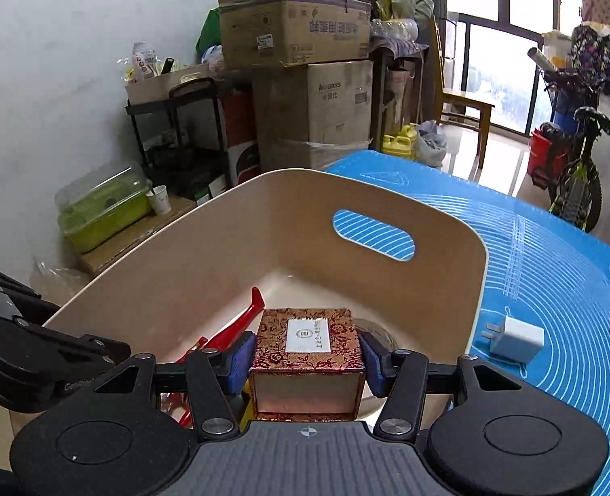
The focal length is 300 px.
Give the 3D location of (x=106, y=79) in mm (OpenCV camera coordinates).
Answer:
(-714, -627, 792)

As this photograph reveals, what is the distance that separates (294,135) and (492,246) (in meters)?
0.73

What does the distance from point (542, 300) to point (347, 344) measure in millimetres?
317

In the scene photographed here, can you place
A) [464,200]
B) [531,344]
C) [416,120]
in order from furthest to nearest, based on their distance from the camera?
[416,120] > [464,200] > [531,344]

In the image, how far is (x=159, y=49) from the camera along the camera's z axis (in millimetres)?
938

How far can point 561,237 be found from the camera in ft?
1.22

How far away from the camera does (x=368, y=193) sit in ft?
0.81

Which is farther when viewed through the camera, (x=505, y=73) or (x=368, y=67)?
(x=505, y=73)

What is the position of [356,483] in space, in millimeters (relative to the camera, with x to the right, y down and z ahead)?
(9, 40, 39)

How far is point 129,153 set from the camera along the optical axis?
3.269ft

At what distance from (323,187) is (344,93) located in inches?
32.07

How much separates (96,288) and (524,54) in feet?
10.69

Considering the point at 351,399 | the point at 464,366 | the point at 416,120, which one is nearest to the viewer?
the point at 464,366

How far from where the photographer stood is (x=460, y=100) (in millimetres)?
1508

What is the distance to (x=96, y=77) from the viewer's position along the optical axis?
2.475ft

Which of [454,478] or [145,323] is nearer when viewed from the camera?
[454,478]

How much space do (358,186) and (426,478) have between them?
0.759 ft

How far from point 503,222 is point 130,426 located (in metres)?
0.51

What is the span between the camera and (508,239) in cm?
36.8

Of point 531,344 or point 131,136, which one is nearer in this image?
point 531,344

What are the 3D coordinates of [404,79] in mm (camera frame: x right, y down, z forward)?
(526, -910, 1378)

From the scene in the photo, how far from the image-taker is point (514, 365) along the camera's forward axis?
0.726 ft

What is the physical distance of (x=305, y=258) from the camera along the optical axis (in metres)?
0.31
